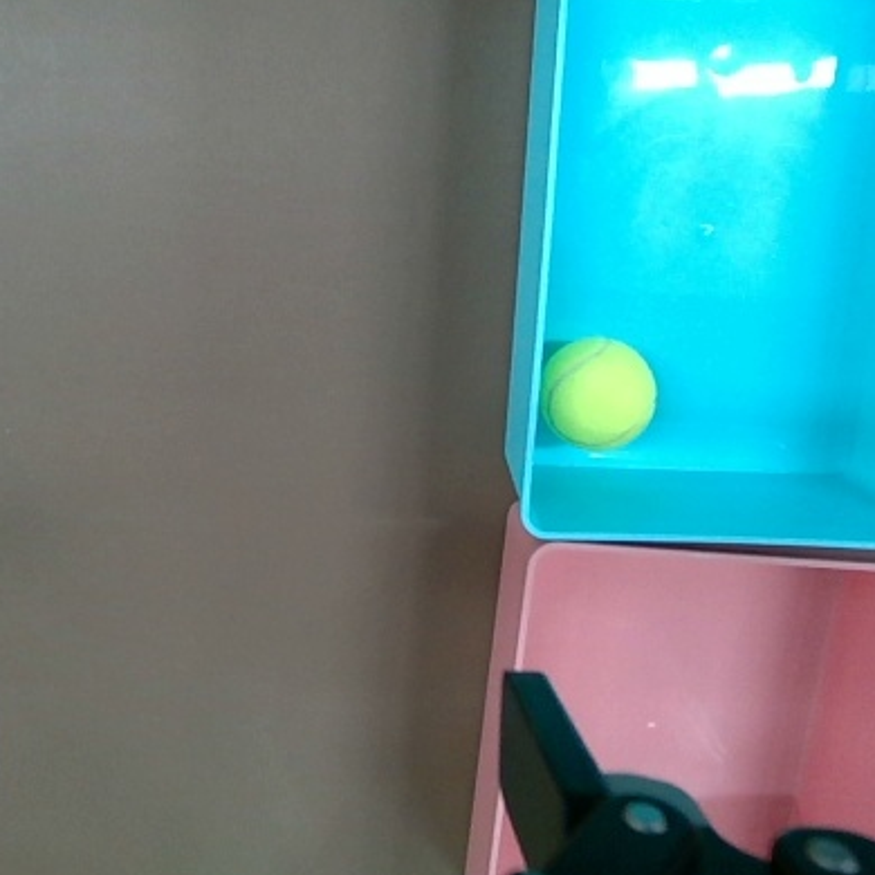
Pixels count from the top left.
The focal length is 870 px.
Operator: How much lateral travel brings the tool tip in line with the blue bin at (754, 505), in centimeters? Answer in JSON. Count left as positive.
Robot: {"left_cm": -26.8}
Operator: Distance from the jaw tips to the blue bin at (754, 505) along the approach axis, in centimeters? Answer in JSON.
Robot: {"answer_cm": 32.4}
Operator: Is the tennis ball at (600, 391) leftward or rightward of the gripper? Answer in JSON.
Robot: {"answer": "right"}
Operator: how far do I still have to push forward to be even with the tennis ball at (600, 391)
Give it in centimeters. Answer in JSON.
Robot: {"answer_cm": 32.1}
